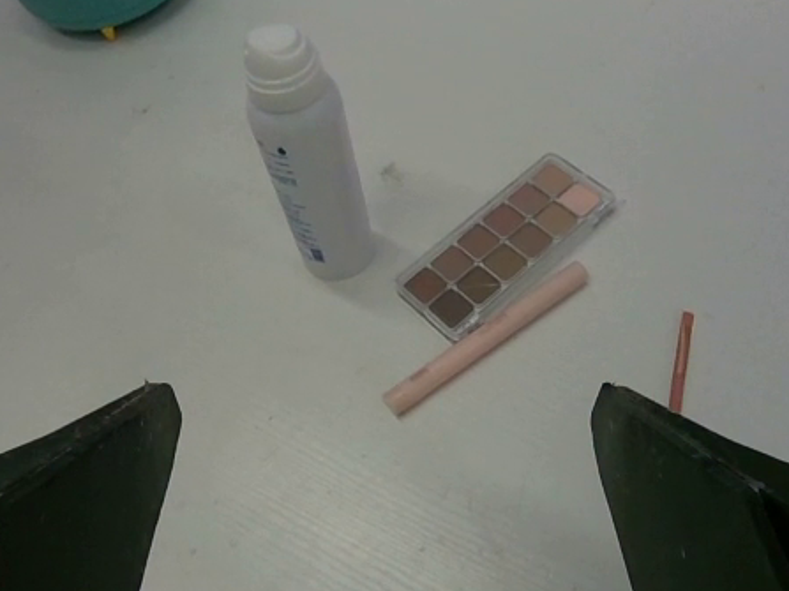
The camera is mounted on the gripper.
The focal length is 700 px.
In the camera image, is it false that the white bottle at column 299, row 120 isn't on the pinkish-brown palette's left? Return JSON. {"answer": "yes"}
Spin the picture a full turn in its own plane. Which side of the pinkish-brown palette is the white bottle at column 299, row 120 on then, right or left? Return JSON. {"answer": "left"}
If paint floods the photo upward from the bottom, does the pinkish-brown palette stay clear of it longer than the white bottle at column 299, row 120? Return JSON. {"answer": "no"}
